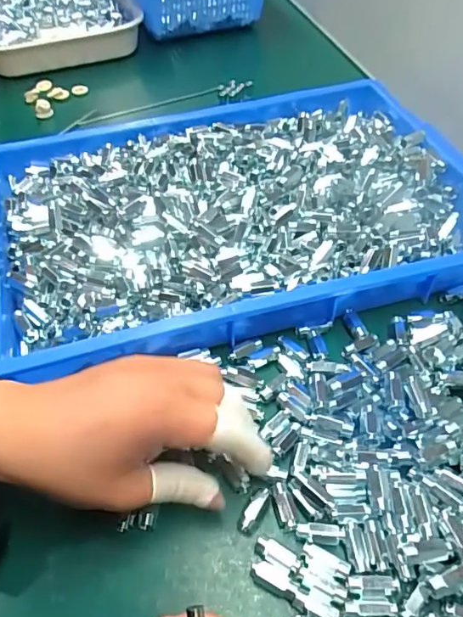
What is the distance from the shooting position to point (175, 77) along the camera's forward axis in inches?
27.82

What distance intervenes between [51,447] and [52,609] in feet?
0.338

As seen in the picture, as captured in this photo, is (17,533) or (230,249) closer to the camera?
(17,533)

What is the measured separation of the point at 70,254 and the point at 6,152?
0.174 meters

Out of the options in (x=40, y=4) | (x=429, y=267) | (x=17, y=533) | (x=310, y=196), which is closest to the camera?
(x=17, y=533)

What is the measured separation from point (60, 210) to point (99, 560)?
290mm

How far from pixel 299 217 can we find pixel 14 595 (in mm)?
348

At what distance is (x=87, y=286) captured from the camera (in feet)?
1.244

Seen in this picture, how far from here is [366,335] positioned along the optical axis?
37.4cm

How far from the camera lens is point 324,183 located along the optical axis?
461mm

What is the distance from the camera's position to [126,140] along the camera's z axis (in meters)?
0.506

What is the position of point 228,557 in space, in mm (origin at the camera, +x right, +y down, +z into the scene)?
(-2, 147, 276)

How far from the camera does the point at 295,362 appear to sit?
36.0cm

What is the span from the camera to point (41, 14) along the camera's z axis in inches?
32.97

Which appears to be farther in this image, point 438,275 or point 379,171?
point 379,171

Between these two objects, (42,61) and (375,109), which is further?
(42,61)

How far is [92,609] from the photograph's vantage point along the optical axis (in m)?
0.257

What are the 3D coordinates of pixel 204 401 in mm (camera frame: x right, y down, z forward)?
(-14, 50, 254)

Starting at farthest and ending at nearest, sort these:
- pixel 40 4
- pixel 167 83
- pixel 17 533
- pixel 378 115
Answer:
pixel 40 4, pixel 167 83, pixel 378 115, pixel 17 533

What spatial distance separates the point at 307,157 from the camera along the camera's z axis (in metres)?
0.477

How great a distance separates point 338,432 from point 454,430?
0.236ft

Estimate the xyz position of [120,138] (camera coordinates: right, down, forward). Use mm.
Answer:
(-112, -168, 506)

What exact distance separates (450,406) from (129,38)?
65.8 centimetres
